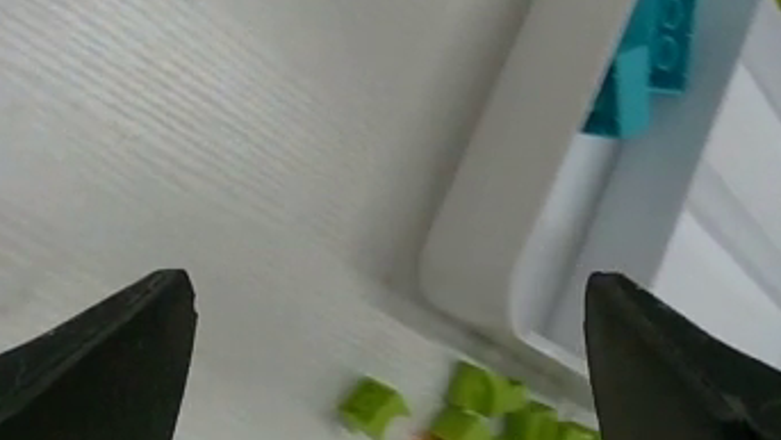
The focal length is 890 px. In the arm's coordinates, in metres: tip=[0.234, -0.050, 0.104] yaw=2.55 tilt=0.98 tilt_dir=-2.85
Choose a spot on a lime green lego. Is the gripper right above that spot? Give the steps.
Lime green lego: at (372, 404)
Spot straight below the gripper: (123, 194)
Gap right in the picture ~ 0.075 m
Gap up in the picture ~ -0.080 m
Picture right, in the arm's axes = (cos(yaw), sin(yaw)) = (cos(2.55), sin(2.55)) = (-0.830, 0.558)
Picture up, in the arm's axes = (-sin(yaw), cos(yaw)) = (-0.558, -0.830)
Move = gap right * picture right + gap up * picture up = 0.075 * (-0.830, 0.558) + (-0.080) * (-0.558, -0.830) = (-0.018, 0.108) m
Goal = tip + move = (0.234, -0.050) + (-0.018, 0.108) = (0.216, 0.058) m
Distance to move = sqrt((-0.018)**2 + 0.108**2) = 0.109 m
Lined up (within 0.02 m)? 0.109 >= 0.02, so no
